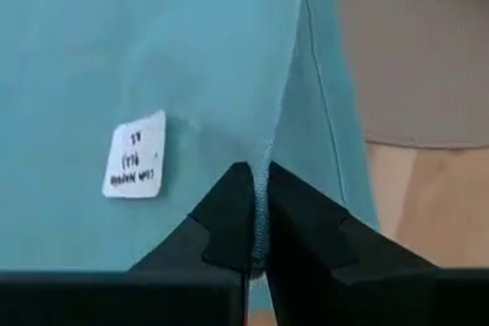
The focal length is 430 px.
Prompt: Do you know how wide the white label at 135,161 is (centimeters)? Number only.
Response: 2.7

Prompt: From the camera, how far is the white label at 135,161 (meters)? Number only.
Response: 0.209

